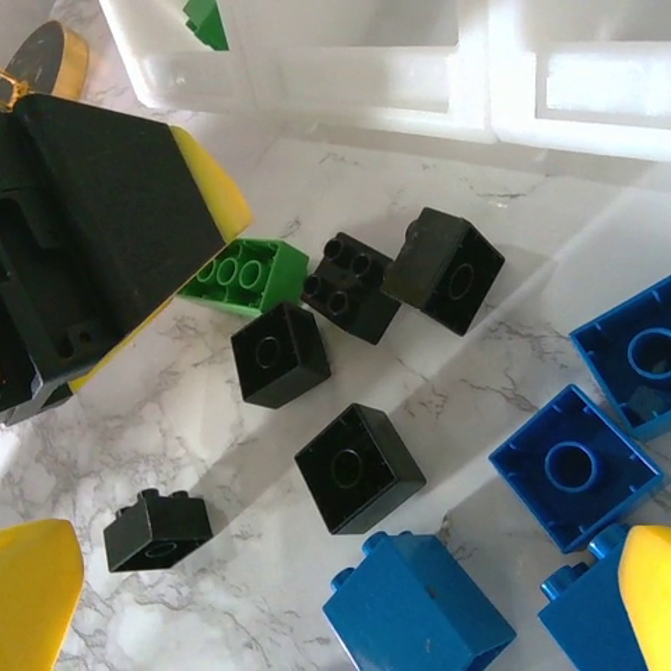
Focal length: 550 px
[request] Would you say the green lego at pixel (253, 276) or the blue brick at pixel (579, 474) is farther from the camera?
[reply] The green lego lies farther out.
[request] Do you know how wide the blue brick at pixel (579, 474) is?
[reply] Probably around 3.1 cm.
